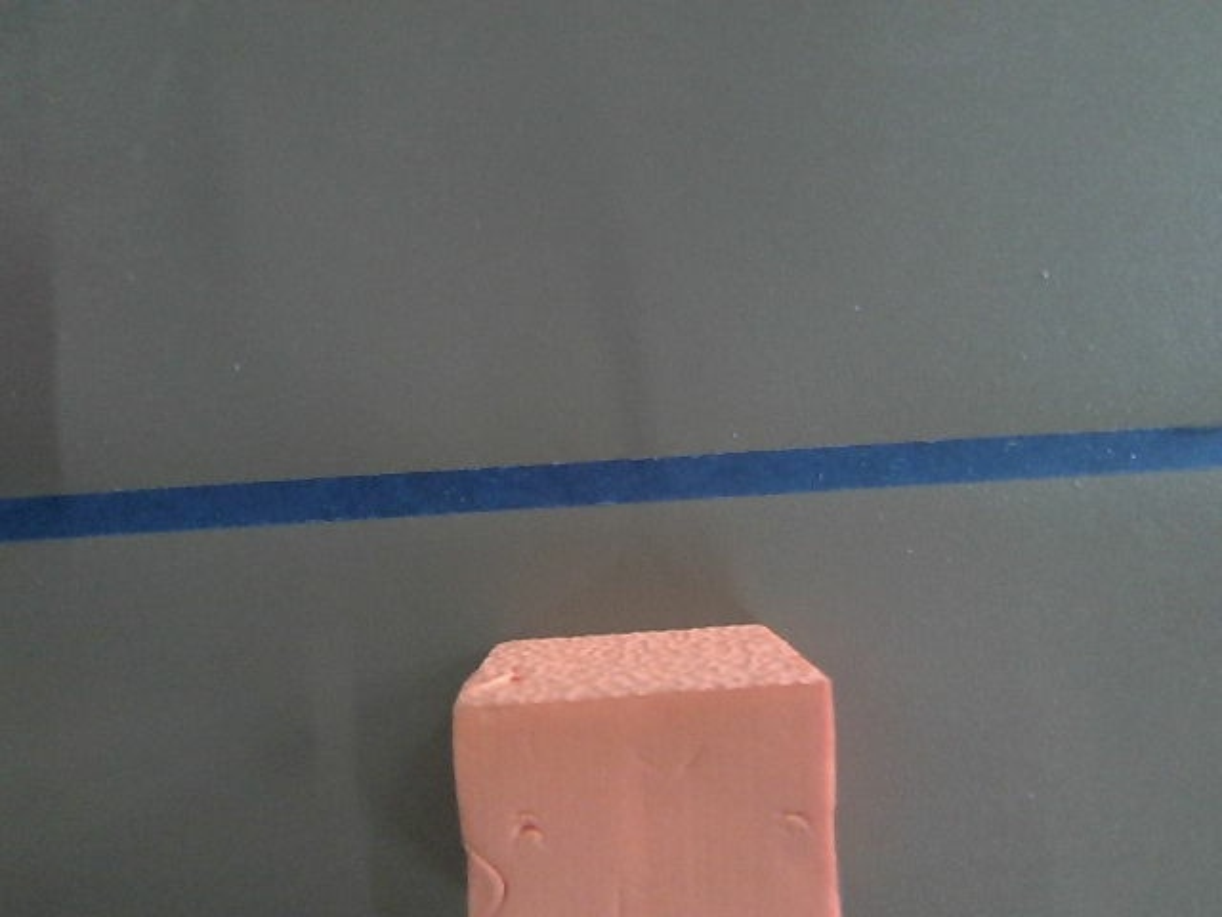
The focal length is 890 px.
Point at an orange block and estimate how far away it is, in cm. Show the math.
Position in the image: (648, 774)
Edges: (455, 781), (835, 769)
Size in the image = √((835 - 455)² + (781 - 769)²) = 380 px
Real size ≈ 5.8 cm
Distance = focal length × real size / size in the image = 890 × 5.8 / 380 = 13.6 cm
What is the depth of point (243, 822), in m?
0.193
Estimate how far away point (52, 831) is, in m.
0.193
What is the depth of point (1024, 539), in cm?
19.5
